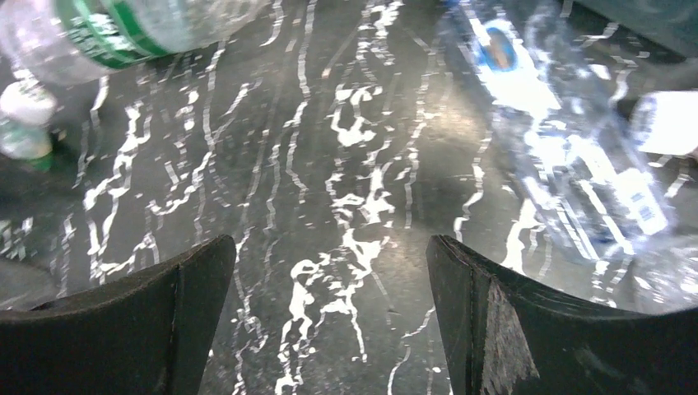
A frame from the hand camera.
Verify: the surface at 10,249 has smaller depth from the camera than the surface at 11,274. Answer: no
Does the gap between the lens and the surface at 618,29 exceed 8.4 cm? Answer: yes
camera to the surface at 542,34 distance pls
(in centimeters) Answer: 21.3
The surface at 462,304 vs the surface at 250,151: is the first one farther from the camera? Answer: no
